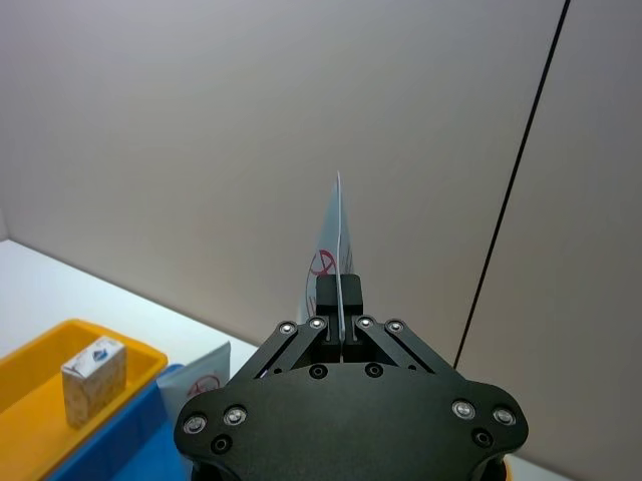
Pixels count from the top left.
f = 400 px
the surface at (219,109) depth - 48.8 centimetres
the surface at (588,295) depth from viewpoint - 37.7 centimetres
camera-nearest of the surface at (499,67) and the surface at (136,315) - The surface at (499,67)
